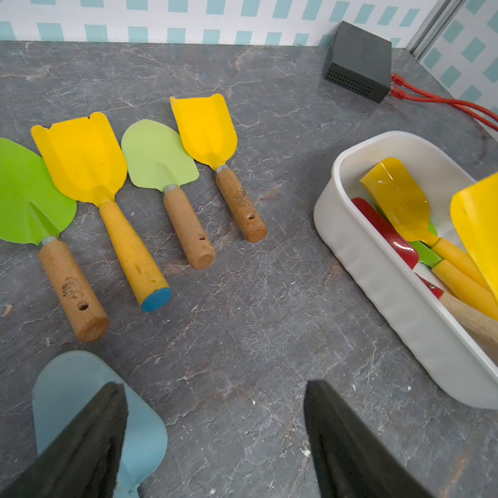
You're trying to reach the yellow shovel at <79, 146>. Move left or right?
Left.
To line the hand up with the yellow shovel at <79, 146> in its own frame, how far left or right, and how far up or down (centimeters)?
Left by 13.1 cm, then up by 4.1 cm.
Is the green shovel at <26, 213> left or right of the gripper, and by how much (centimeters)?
Left by 16.1 cm.
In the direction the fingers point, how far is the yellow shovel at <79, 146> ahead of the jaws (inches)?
About 8.8 in.
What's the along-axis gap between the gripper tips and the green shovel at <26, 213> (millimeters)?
About 164 mm.
